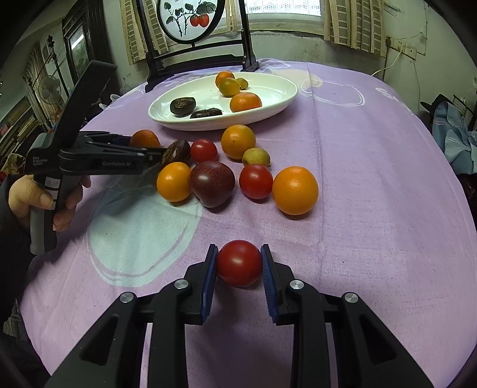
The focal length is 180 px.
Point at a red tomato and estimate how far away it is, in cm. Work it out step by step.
Pixel: (239, 264)
Edge pixels: (237, 239), (240, 287)
Size in the image = sqrt((240 - 237)^2 + (287 - 239)^2) = 48 px
Actual size ≈ 3.0 cm
Distance = focal length * actual size / size in the image = 180 * 3.0 / 48 = 11.2 cm
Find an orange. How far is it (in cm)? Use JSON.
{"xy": [145, 138], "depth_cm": 19.1}
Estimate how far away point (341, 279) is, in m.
0.109
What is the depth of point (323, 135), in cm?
20.7
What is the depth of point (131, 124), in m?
0.312
